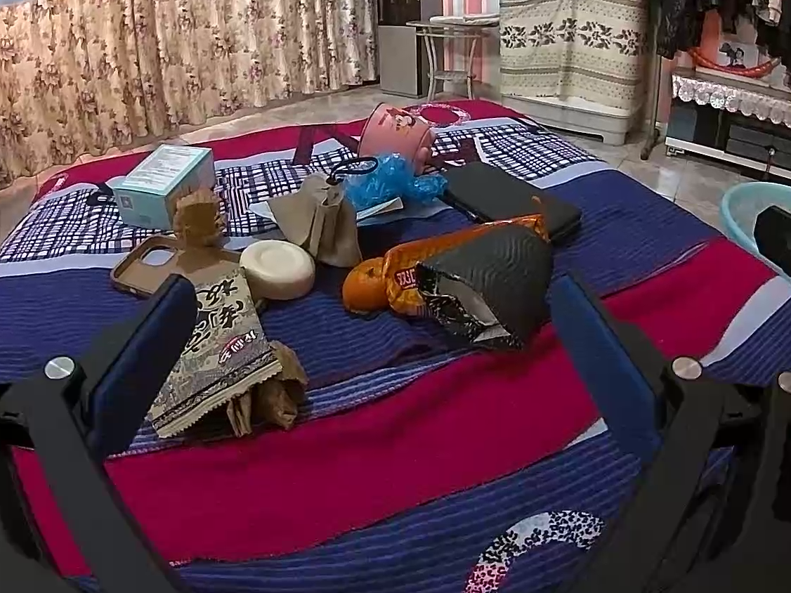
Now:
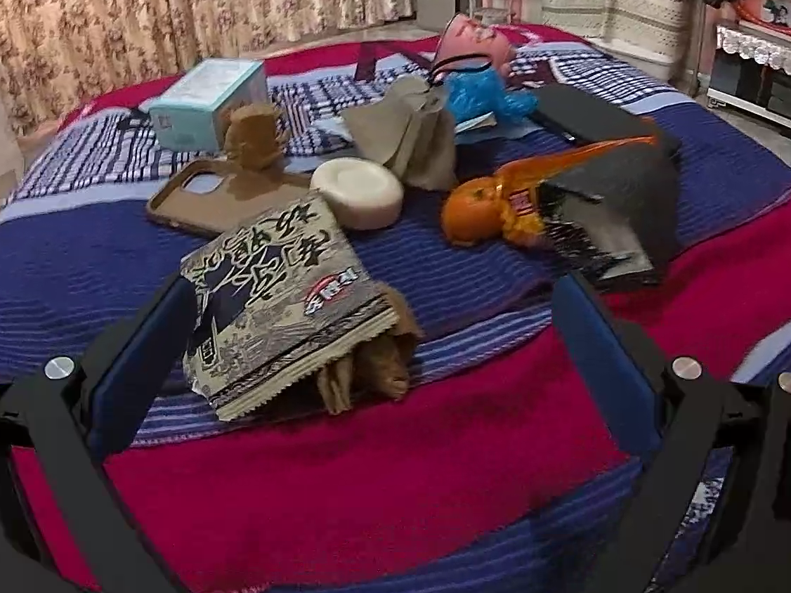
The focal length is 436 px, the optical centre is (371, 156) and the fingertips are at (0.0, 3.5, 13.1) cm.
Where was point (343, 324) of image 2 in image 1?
[243, 370]
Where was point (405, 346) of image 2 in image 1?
[292, 390]
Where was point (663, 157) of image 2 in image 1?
[542, 235]
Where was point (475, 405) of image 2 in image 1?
[349, 438]
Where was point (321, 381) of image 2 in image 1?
[229, 411]
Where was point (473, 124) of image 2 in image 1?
[381, 209]
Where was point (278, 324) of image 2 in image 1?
[201, 369]
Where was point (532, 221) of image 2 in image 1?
[415, 294]
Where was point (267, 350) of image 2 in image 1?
[192, 388]
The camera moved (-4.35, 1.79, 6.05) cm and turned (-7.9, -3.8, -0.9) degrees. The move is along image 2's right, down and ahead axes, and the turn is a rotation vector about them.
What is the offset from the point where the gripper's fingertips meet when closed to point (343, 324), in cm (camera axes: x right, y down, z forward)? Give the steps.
Same point in image 1: (243, 370)
Lens distortion: too large to triangulate
Estimated depth ~ 15.8 cm
Right of the camera ~ -1.1 cm
Down from the camera ~ 6.4 cm
Offset = (right, down, depth) - fingertips = (-1.1, 6.4, 15.8) - (0.0, 3.5, 13.1) = (-1.1, 2.9, 2.7) cm
If I closed now, would that point be between the fingertips? no
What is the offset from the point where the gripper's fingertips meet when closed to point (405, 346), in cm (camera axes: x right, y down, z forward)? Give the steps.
Same point in image 1: (292, 390)
Lens distortion: too large to triangulate
Estimated depth ~ 17.0 cm
Right of the camera ~ 1.5 cm
Down from the camera ~ 8.0 cm
Offset = (right, down, depth) - fingertips = (1.5, 8.0, 17.0) - (0.0, 3.5, 13.1) = (1.5, 4.5, 3.9) cm
If I closed now, would that point be between the fingertips? no
